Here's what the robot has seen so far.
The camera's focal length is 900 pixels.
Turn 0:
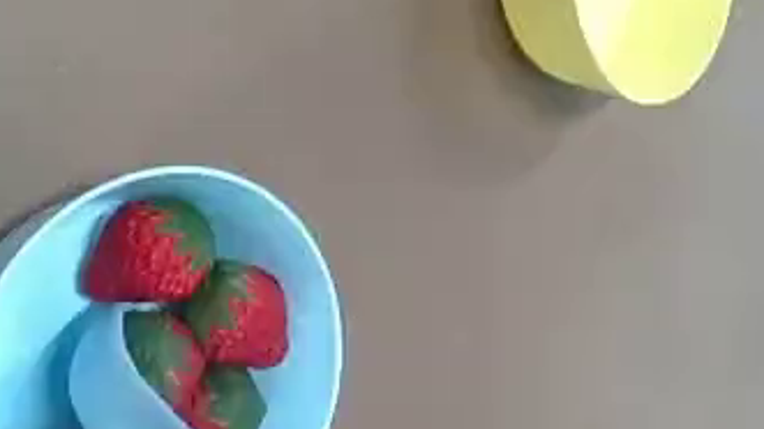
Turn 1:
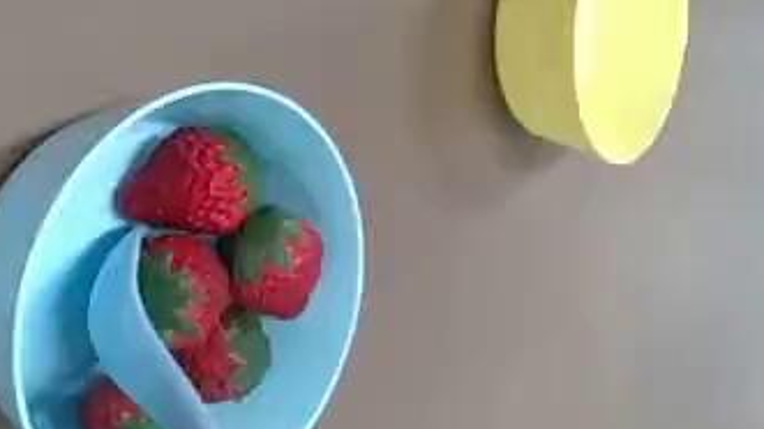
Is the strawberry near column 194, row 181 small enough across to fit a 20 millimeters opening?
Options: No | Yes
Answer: No
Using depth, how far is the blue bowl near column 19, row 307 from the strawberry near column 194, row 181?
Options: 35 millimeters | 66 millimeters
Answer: 66 millimeters
